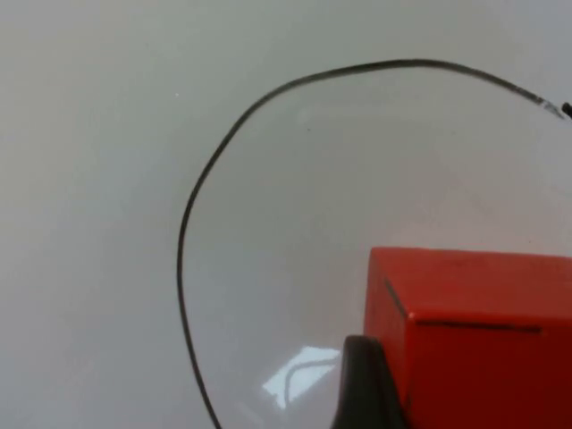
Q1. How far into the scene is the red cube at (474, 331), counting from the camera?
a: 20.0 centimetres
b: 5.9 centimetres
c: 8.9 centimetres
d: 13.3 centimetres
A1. c

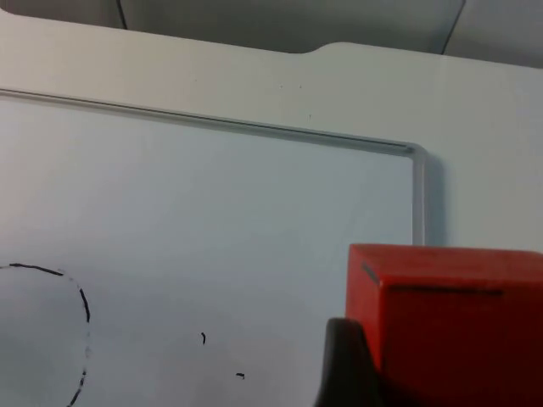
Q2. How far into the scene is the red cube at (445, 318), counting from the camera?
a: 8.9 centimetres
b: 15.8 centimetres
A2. a

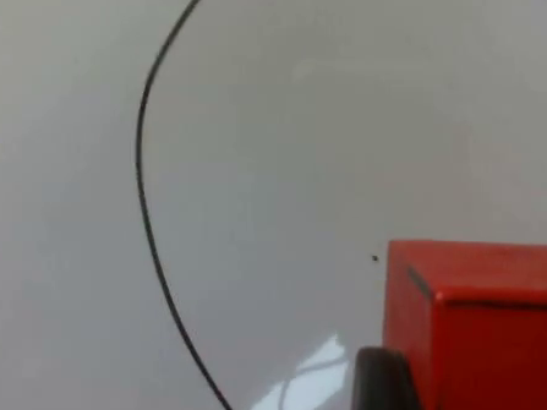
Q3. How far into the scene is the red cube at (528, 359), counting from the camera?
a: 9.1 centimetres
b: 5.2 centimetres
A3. a

